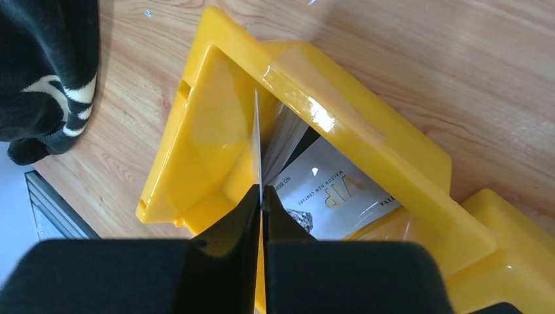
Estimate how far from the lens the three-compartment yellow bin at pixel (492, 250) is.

3.0 inches

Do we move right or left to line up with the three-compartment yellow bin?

right

